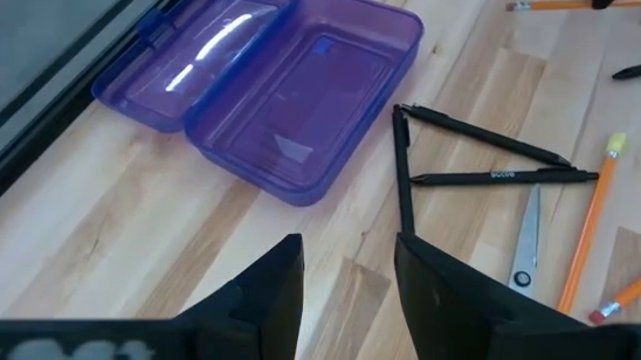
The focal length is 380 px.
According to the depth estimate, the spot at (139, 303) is 0.292 meters from the camera.
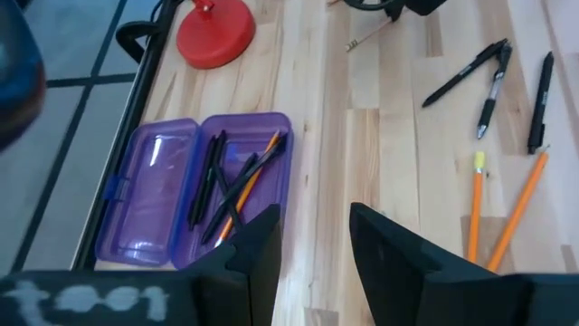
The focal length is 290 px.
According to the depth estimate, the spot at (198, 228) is 0.400 meters from the camera.
